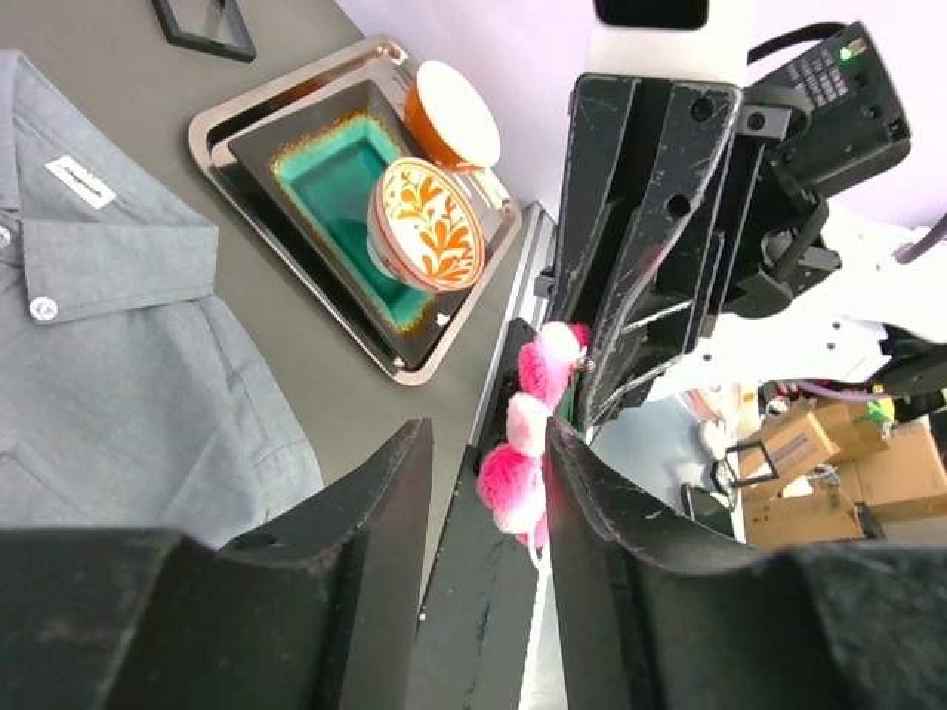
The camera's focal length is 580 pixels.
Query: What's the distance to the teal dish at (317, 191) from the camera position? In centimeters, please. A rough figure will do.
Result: 46 cm.
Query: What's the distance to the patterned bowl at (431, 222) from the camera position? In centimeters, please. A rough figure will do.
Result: 52 cm.
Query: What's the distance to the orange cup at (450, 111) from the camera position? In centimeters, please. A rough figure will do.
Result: 58 cm.
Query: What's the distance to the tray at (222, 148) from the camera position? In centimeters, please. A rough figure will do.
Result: 41 cm.
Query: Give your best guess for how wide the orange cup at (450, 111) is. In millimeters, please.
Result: Roughly 109 mm.
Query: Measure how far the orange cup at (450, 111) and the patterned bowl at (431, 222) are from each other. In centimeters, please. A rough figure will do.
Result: About 14 cm apart.
